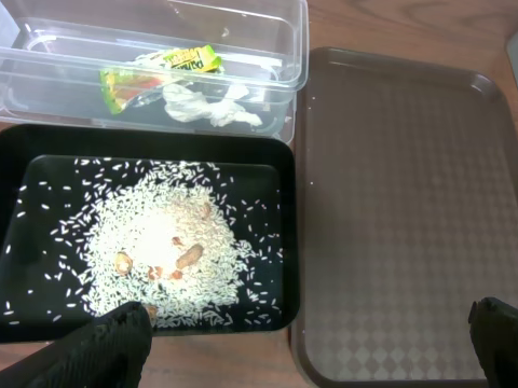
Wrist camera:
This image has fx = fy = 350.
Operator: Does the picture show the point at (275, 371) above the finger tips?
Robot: No.
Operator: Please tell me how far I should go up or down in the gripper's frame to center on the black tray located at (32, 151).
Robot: Down by 1.5 in.
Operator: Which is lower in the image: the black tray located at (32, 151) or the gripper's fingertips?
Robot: The gripper's fingertips.
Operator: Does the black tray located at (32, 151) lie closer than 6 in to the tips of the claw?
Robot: No.
